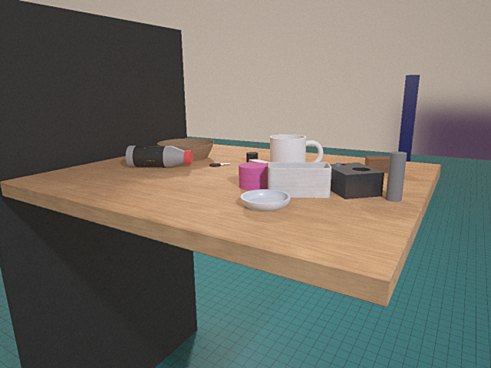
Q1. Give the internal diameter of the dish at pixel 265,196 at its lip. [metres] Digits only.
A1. 0.067

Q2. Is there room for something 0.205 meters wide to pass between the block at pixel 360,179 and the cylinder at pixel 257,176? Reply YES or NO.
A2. NO

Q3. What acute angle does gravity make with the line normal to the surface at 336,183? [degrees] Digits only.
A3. 90

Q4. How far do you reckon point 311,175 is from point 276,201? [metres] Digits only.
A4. 0.071

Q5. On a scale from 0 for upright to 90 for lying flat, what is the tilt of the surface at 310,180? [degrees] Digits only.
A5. 0

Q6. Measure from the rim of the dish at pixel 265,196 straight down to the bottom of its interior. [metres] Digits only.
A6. 0.011

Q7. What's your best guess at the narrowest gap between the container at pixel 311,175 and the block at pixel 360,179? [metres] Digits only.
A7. 0.007

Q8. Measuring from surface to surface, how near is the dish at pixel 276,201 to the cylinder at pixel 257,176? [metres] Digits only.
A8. 0.042

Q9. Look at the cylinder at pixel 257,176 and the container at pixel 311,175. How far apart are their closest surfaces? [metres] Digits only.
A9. 0.007

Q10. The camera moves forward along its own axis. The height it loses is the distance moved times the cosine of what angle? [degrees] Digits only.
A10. 75

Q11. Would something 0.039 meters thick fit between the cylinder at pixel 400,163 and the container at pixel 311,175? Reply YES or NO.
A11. YES

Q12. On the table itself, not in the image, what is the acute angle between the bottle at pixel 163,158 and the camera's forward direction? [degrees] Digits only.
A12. 83

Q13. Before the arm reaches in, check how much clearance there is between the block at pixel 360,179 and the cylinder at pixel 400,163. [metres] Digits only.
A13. 0.008

